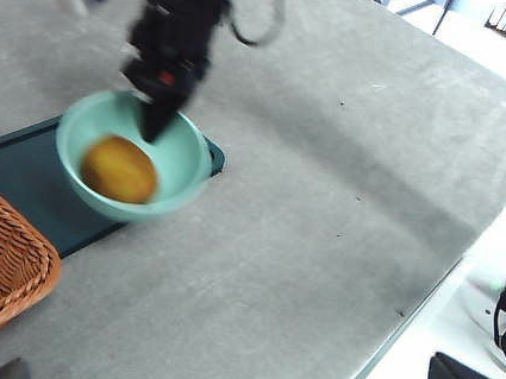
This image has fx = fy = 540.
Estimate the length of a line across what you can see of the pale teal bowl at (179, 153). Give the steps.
Real span ~ 13.9 cm
Edge pixels: (57, 128), (200, 189)
Span in the image = sqrt((200 - 57)**2 + (189 - 128)**2) = 155 px
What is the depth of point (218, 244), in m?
0.538
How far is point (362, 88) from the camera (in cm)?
81.8
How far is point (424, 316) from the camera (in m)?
0.538
